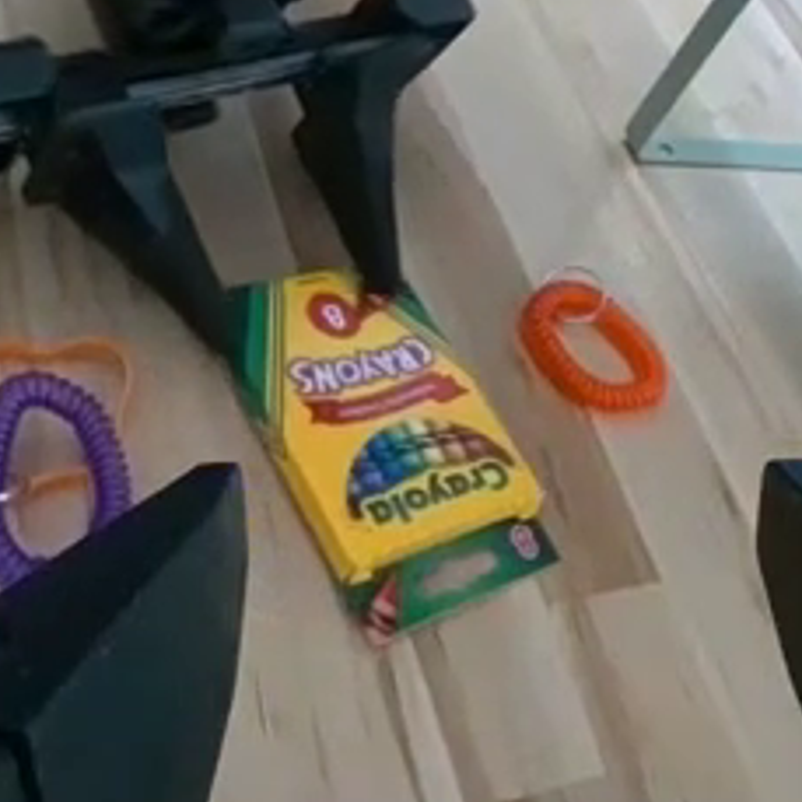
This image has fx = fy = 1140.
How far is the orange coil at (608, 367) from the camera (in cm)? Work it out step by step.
Physical size ≈ 5.5 cm
Edge pixels: (535, 294), (649, 408)
Size in pixels = √((649 − 535)² + (408 − 294)²) = 161 px
Distance = focal length × physical size ÷ size in pixels = 1140 × 5.5 ÷ 161 = 38.9 cm
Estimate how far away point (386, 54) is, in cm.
38.2
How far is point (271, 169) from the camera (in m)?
0.403
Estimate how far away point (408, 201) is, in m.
0.417
